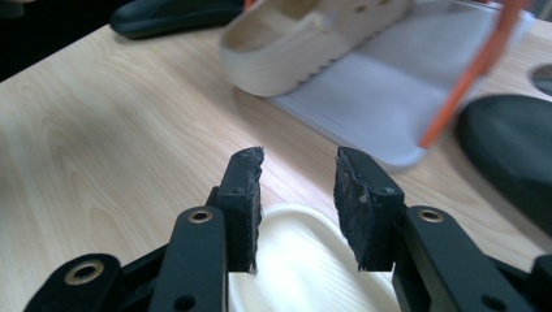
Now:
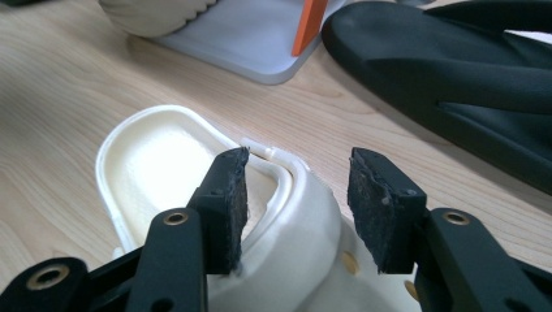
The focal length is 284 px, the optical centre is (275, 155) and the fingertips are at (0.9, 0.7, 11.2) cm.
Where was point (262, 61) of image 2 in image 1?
[380, 146]
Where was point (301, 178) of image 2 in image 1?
out of view
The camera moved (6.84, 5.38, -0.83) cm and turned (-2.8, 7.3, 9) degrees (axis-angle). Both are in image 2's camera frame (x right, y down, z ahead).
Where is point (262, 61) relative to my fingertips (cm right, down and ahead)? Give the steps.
Match in image 1: (380, 146)
Lens distortion: small
Without the rotation = (380, 146) rotated by (2.8, -7.3, -9) degrees = (337, 120)
Shift in x = 337 − 262 = 75 px
Pixels from centre = 337 − 275 = 62 px
Depth = (focal length × move right − pixels from centre × move ahead) ÷ shift = (284 × 6.84 − 62 × (-0.83)) ÷ 75 = (1942.56 − (-51.46)) ÷ 75 = 1994.02 ÷ 75 = 26.6 cm
Right of the camera = (x − centre x) × depth ÷ focal length = (262 − 275) × 26.6 ÷ 284 = -1.2 cm
Down from the camera = (y − centre y) × depth ÷ focal length = (61 − 155) × 26.6 ÷ 284 = -8.8 cm
Offset = (right, down, depth) − fingertips = (-1.2, -8.8, 26.6) − (0.9, 0.7, 11.2) = (-2.1, -9.5, 15.4) cm
Between the fingers? no
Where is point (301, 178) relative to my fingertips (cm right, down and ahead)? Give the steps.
Match in image 1: out of view, so can't triangulate
Estimated depth ≈ 11.4 cm
Right of the camera = (x − centre x) × depth ÷ focal length = (301 − 275) × 11.4 ÷ 284 = 1.0 cm
Down from the camera = (y − centre y) × depth ÷ focal length = (178 − 155) × 11.4 ÷ 284 = 0.9 cm
Offset = (right, down, depth) − fingertips = (1.0, 0.9, 11.4) − (0.9, 0.7, 11.2) = (0.1, 0.2, 0.2) cm
Between the fingers? yes
